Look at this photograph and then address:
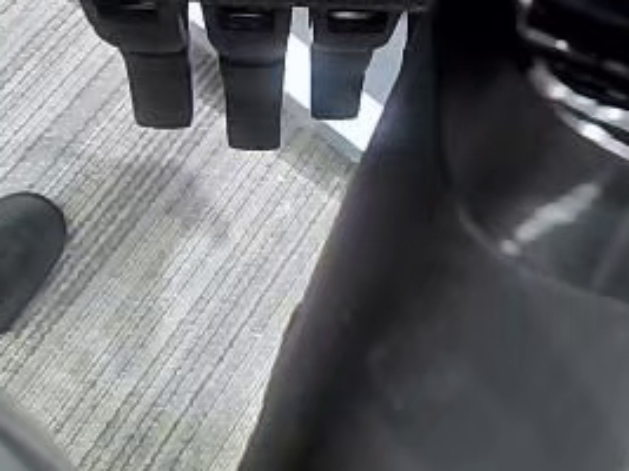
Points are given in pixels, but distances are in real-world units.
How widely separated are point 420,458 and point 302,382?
1.7 cm

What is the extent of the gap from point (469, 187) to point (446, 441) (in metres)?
0.028

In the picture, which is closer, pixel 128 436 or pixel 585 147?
pixel 585 147

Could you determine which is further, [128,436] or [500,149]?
[128,436]

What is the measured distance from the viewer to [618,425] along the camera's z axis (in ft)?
0.222

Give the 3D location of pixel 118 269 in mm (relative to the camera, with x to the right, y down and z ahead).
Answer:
(-162, 26, 607)

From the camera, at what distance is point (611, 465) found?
0.232ft

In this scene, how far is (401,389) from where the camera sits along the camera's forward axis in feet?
0.238

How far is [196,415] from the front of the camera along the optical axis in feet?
2.036

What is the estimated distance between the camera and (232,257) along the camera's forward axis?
2.082ft

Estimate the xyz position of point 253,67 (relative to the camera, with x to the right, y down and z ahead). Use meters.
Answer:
(-0.014, -0.037, 0.155)

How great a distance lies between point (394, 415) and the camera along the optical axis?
0.074 m

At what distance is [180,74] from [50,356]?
48.6cm

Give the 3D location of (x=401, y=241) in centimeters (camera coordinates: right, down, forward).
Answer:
(0.8, 0.0, 6.9)

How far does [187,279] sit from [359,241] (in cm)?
55.9

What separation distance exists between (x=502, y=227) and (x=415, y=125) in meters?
0.013

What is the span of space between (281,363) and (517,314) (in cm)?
4.1

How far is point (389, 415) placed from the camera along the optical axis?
75 millimetres

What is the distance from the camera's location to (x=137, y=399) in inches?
23.92

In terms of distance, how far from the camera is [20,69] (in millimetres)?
593
